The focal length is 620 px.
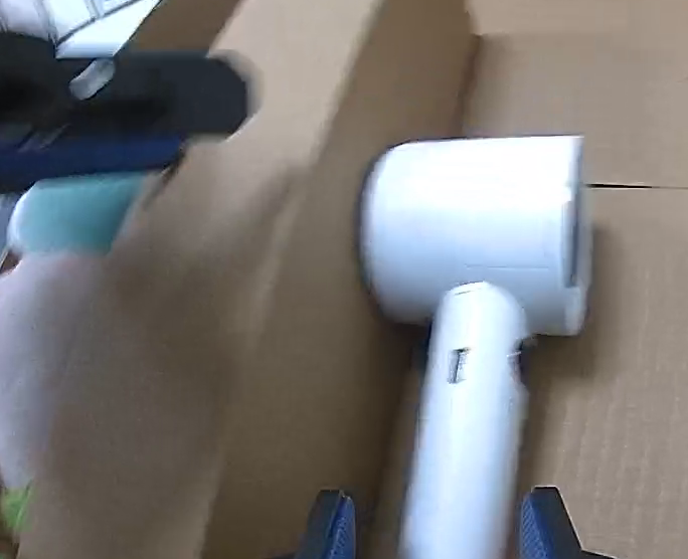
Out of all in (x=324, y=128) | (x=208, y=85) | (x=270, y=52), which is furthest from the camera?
(x=270, y=52)

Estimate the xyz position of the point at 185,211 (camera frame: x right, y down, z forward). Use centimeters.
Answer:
(-4.1, -1.8, 15.6)

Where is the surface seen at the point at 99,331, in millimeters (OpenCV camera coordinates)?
(-63, 12, 149)

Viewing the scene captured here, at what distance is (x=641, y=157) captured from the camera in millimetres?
200

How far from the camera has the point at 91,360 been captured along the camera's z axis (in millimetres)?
145

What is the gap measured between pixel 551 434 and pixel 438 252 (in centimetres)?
6.3

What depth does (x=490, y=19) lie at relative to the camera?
0.895 feet

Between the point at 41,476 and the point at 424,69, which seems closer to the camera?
the point at 41,476

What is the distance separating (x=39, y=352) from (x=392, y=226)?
0.104m

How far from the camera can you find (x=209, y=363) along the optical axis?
130 mm

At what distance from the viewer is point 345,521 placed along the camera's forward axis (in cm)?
10.4

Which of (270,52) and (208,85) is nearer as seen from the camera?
(208,85)

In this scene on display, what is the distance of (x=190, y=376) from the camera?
0.130m

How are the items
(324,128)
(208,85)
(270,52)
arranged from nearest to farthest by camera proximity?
(208,85)
(324,128)
(270,52)

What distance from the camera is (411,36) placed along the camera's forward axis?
193 millimetres

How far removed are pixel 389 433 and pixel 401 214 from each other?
0.064 metres

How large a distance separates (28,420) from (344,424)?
8.9 centimetres

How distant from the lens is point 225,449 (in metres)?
0.119

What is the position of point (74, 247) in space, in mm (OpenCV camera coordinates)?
(-80, -11, 172)

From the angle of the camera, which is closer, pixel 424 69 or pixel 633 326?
pixel 633 326

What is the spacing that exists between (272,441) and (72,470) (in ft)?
0.165

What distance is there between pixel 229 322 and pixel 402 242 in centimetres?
5.0

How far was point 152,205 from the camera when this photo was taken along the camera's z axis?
16.3 cm
